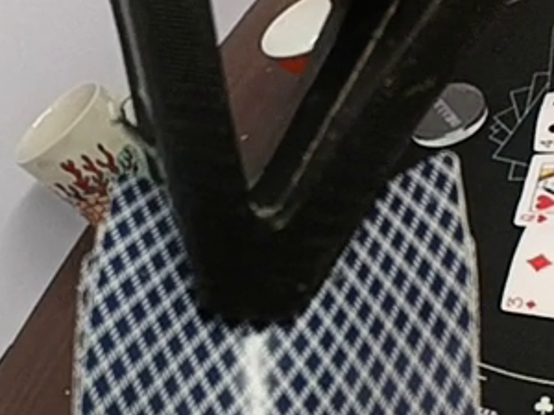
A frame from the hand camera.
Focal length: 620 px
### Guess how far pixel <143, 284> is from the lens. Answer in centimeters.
7.7 cm

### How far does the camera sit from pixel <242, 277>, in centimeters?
7.9 cm

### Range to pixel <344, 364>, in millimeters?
72 mm

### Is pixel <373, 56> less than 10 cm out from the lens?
yes

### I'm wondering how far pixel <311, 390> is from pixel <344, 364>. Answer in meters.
0.005 m

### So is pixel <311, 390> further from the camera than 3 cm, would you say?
yes

